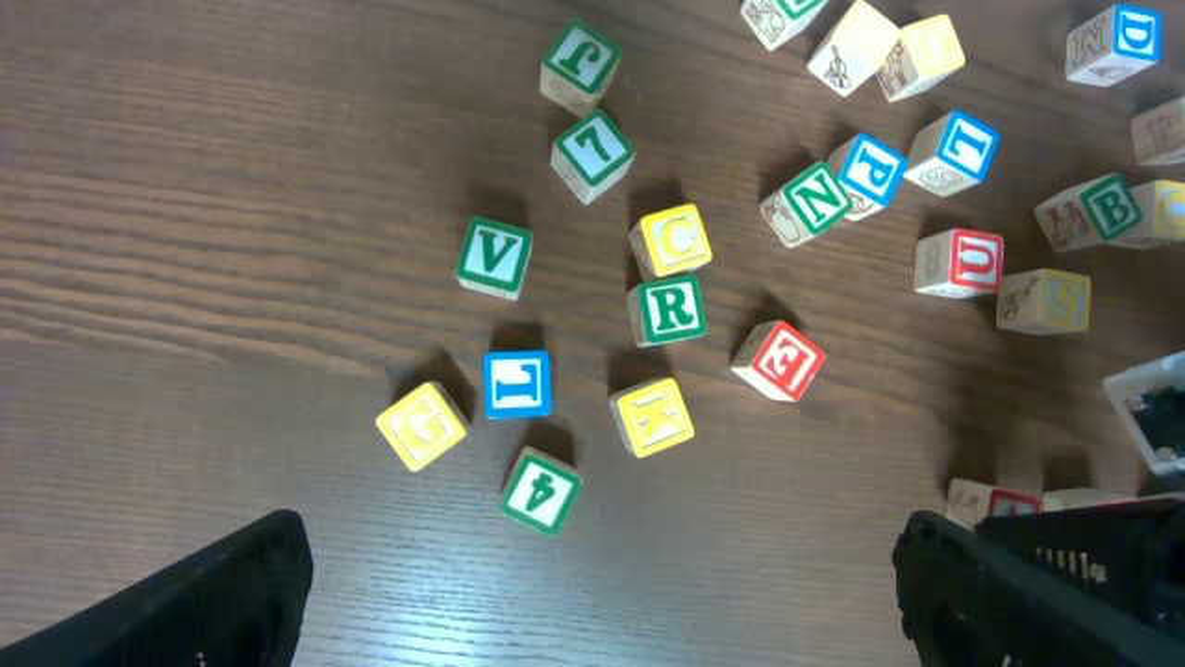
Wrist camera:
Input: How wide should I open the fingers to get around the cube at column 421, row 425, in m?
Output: 0.033
